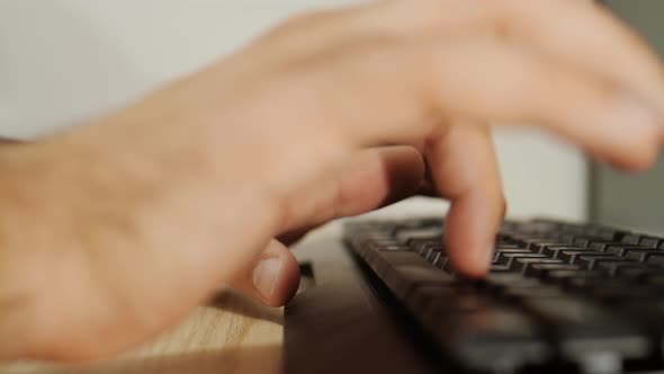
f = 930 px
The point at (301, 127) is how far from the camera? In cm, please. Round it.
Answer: 23 cm
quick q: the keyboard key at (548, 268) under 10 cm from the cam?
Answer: Nope
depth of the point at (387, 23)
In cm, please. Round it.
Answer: 24 cm
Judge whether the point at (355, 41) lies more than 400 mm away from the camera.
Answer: Nope
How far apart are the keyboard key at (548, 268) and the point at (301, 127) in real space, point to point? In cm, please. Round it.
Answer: 8 cm
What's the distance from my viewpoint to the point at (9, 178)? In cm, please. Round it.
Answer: 23 cm
